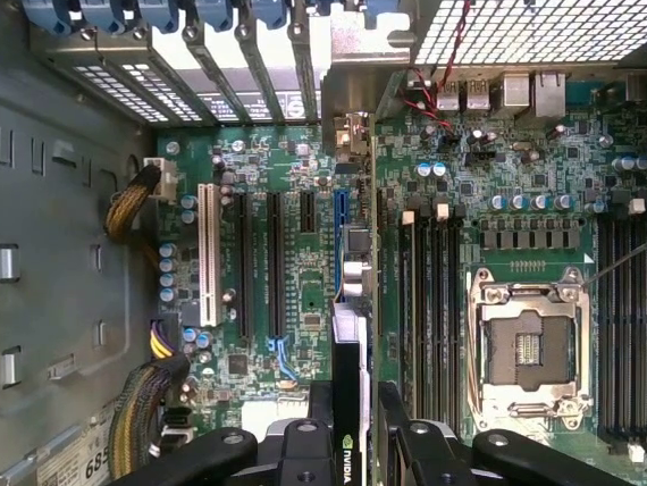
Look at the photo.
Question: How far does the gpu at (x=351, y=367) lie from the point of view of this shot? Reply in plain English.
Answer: Close to 5.8 inches.

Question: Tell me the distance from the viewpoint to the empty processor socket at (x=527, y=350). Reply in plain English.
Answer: I'd estimate 10.9 inches.

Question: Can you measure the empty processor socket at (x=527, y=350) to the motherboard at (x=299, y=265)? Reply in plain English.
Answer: The distance is about 6.0 inches.

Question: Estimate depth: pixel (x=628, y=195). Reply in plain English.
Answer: It's 10.8 inches away.

